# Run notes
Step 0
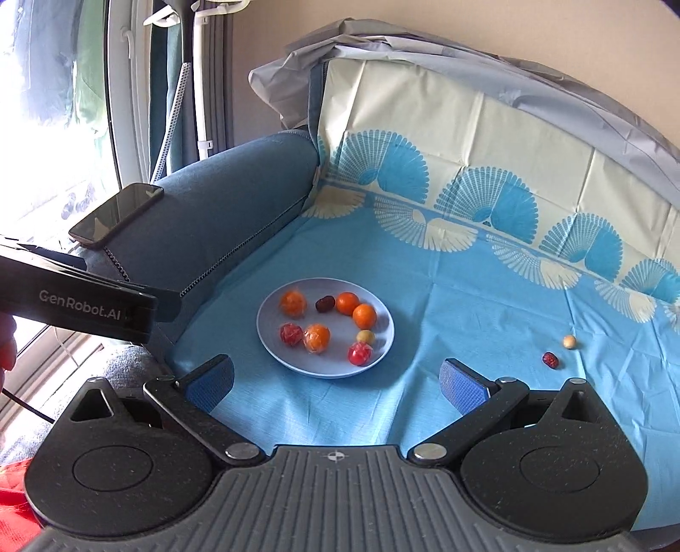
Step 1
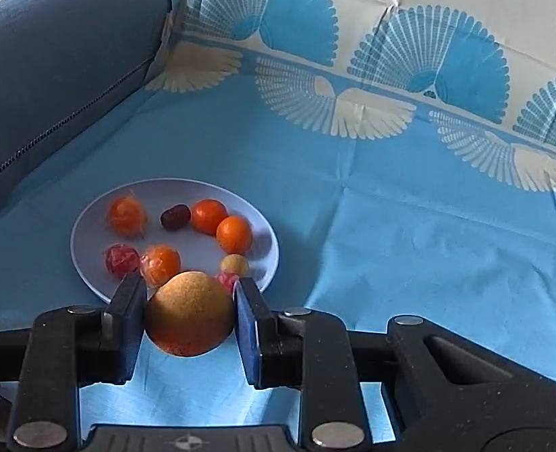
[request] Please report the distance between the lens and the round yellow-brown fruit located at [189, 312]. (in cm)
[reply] roughly 12.2 cm
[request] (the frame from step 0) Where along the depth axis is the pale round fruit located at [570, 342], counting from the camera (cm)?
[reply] roughly 45.3 cm
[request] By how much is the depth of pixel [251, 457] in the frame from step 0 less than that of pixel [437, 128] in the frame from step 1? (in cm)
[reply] 69.6 cm
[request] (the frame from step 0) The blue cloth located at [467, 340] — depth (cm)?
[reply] roughly 46.8 cm
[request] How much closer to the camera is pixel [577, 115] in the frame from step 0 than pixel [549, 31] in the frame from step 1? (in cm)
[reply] 17.4 cm
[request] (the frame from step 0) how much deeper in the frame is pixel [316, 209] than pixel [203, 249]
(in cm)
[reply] roughly 30.8 cm
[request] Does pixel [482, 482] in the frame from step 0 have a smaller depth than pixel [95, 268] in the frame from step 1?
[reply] yes
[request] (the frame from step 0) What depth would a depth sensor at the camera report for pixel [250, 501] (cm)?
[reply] roughly 4.3 cm
